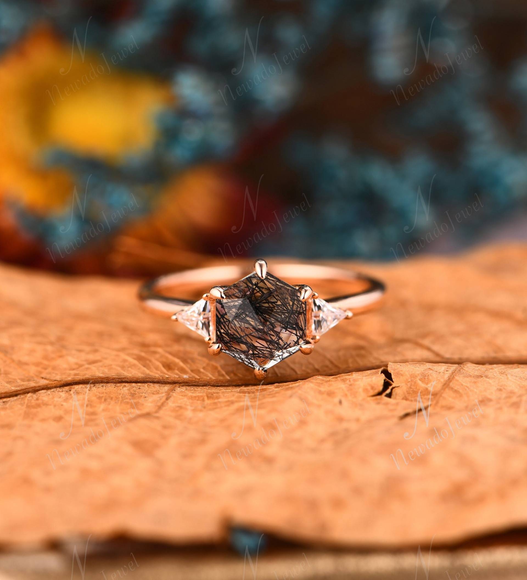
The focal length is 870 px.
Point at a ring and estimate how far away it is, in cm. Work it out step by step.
Pixel: (261, 308)
Edges: (148, 308), (377, 303)
Size in pixels = sqrt((377 - 148)**2 + (308 - 303)**2) = 229 px
Physical size ~ 1.7 cm
Distance = focal length * physical size / size in pixels = 870 * 1.7 / 229 = 6.5 cm
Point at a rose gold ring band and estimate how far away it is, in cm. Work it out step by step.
Pixel: (287, 272)
Edges: (141, 287), (383, 284)
Size in pixels = sqrt((383 - 141)**2 + (287 - 284)**2) = 242 px
Physical size ~ 2.3 cm
Distance = focal length * physical size / size in pixels = 870 * 2.3 / 242 = 8.3 cm
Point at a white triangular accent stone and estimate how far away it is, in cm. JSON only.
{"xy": [197, 318], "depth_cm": 6.6}
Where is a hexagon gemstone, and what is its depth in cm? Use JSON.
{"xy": [261, 321], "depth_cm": 6.4}
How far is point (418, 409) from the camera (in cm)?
5.6
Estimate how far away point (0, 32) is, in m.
0.088
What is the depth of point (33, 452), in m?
0.053
